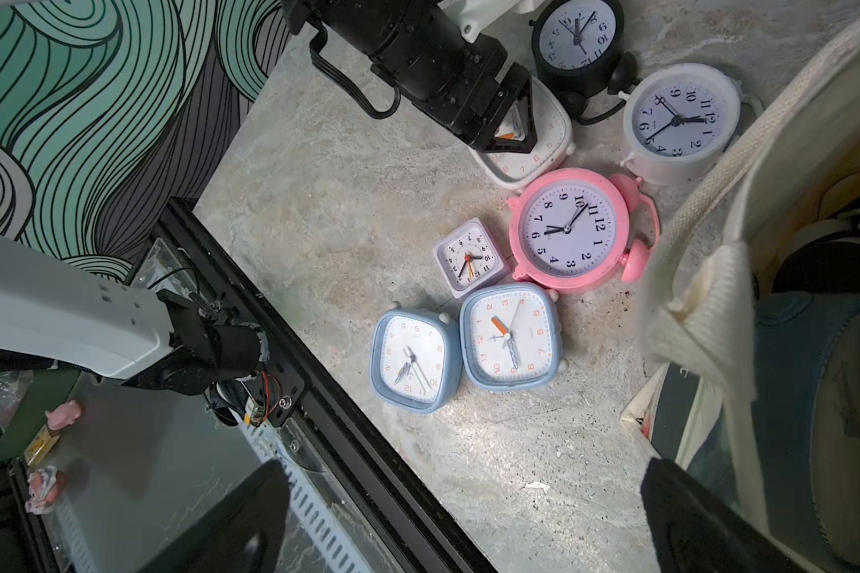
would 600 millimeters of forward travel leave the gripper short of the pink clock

no

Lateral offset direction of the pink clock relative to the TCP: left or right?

Confirmed: right.

